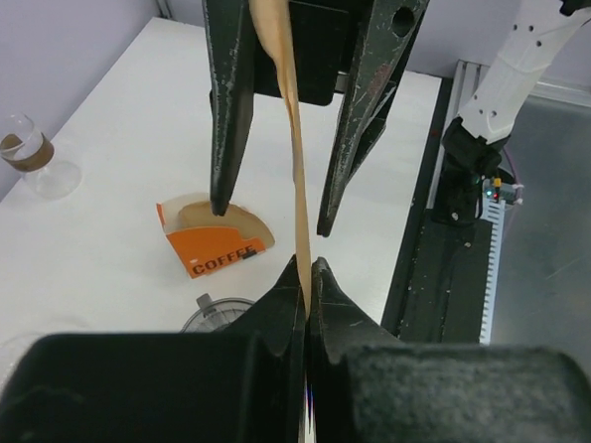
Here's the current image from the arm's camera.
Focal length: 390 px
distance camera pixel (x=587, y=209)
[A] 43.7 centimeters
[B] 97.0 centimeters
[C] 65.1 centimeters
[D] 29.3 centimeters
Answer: [C]
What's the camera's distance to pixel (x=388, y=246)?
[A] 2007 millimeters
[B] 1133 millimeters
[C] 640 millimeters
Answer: [C]
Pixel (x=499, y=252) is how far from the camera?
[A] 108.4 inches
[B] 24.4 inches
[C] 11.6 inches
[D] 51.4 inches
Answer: [B]
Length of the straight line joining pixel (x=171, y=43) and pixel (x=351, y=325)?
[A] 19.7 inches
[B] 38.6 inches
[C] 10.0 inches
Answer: [B]
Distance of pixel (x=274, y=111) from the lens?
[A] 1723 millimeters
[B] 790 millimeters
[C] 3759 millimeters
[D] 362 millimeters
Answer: [B]
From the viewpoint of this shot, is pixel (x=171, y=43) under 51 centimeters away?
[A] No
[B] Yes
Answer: [A]
